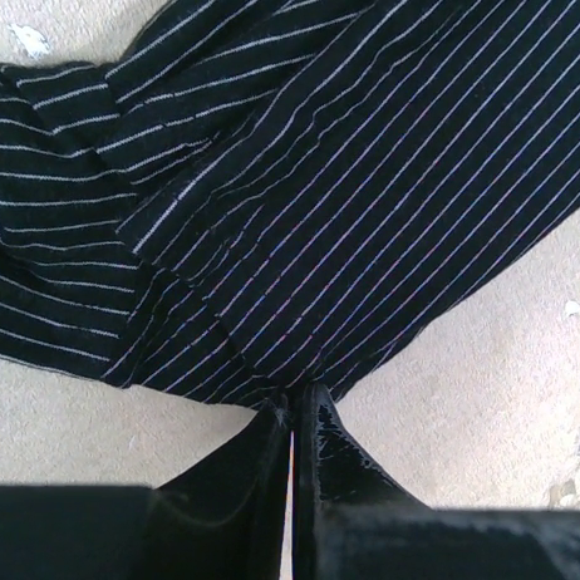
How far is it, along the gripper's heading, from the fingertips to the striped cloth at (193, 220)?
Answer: 0.018 meters.
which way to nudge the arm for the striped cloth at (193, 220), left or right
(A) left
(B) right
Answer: (A)
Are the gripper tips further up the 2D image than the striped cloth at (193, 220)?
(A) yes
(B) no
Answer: (B)
